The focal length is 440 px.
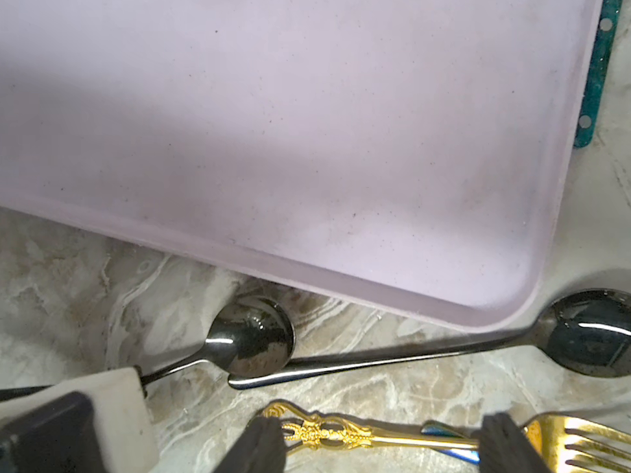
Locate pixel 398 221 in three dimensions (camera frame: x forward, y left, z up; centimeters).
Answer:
(22.1, -4.4, 0.8)

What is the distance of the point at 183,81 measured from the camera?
0.800ft

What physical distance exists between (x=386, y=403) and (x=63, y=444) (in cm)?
14.3

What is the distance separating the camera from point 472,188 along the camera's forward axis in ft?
0.694

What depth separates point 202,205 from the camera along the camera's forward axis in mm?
245

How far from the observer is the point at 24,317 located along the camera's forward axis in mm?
275

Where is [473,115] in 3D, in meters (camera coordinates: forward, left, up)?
(0.209, -0.081, 0.058)

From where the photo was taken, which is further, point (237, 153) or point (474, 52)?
point (237, 153)

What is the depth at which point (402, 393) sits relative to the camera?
0.748 feet

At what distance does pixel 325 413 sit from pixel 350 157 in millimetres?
125

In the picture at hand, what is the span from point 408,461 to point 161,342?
0.467 feet

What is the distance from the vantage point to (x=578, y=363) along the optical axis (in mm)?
196

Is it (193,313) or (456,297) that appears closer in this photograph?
(456,297)

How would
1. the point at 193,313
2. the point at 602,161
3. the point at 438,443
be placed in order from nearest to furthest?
the point at 602,161, the point at 438,443, the point at 193,313

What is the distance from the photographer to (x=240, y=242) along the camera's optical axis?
0.790 ft

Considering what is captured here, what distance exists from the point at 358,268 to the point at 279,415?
0.265 ft

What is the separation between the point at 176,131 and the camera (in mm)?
246

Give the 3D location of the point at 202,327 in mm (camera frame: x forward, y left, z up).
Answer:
(251, 57, -44)

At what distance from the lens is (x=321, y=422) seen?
0.778 ft

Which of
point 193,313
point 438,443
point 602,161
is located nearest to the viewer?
point 602,161

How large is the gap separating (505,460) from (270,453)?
0.150ft

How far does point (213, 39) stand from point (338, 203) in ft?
0.353

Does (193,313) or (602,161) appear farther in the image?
(193,313)
